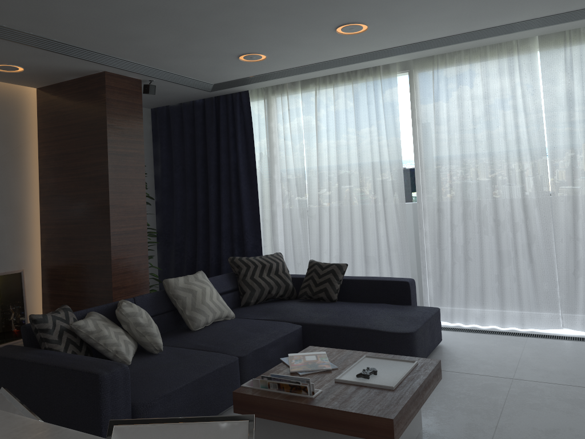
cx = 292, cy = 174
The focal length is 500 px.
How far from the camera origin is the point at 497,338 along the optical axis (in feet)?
13.9

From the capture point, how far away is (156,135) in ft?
21.8

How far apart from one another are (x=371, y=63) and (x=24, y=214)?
12.6 ft

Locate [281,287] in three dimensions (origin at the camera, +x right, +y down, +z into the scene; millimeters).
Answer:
(-98, 1050, 4699)

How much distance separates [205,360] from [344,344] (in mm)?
1134

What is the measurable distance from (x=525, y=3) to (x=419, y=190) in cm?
203

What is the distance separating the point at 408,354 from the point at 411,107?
254cm

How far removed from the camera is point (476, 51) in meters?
4.70

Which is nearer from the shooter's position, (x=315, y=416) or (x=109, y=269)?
(x=315, y=416)

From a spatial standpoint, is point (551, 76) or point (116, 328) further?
point (551, 76)

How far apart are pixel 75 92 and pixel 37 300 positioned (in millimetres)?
2187

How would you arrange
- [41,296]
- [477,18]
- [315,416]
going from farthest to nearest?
1. [41,296]
2. [477,18]
3. [315,416]

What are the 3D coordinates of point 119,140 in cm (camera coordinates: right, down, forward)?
(-165, -32, 483)

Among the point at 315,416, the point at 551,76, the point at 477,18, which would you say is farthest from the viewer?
the point at 551,76

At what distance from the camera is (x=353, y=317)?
153 inches

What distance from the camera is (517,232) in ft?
14.7

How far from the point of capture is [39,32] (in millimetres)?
3644

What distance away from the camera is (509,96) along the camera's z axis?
14.9ft

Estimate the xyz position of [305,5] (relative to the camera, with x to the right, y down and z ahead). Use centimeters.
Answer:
(9, -114, 341)

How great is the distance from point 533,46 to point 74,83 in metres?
4.30

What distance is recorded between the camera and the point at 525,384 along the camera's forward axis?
10.5 ft

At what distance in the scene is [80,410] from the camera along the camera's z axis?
2.36 meters
